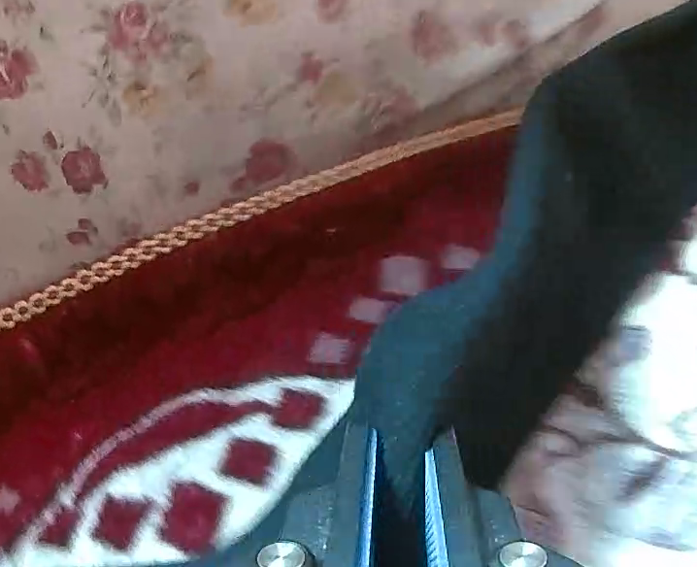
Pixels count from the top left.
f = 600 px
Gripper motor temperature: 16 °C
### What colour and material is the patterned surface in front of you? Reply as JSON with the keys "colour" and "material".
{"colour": "red and white", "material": "fabric"}

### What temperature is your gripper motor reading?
16 °C

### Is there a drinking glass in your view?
No, there isn't.

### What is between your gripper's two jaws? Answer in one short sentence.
A piece of dark cloth is between the two jaws.

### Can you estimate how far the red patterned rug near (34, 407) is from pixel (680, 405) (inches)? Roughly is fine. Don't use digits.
Eleven inches

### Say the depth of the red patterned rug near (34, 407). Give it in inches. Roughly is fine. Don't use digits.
Ten inches

